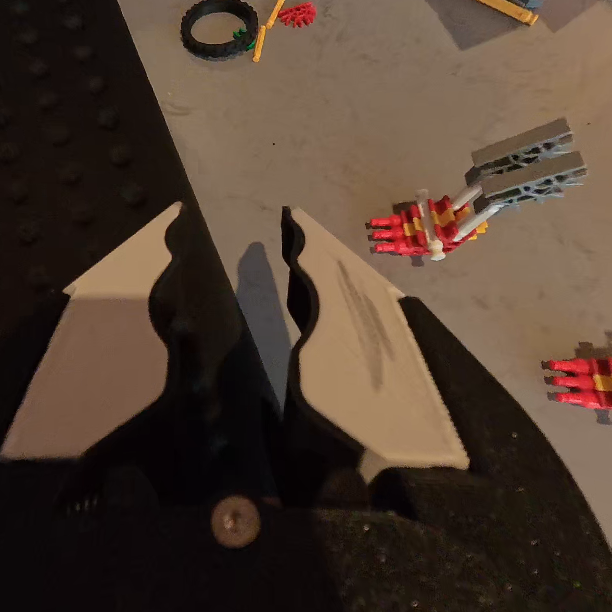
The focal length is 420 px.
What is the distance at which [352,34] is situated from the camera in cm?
23.8

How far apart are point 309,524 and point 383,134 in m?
0.209

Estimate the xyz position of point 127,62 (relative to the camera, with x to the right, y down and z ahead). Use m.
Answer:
(-0.089, -0.122, 0.185)

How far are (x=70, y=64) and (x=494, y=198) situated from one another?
0.656 feet

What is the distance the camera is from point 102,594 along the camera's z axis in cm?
4.7

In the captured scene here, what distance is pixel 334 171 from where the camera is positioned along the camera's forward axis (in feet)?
0.697

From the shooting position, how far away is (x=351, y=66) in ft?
0.759

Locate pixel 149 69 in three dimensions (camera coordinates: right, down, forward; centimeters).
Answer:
(-8.8, -13.3, 21.0)

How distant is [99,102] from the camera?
0.578 ft

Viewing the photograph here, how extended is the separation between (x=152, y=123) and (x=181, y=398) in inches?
4.89

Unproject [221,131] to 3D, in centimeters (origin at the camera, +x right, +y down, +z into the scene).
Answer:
(-4.5, -9.3, 20.8)

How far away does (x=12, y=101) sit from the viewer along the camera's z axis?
170 mm

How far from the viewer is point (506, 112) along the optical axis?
23.9cm

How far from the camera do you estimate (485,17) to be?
10.09 inches

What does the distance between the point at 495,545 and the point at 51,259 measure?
16.6cm

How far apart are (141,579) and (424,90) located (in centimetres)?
25.4

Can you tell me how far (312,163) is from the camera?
0.693 feet
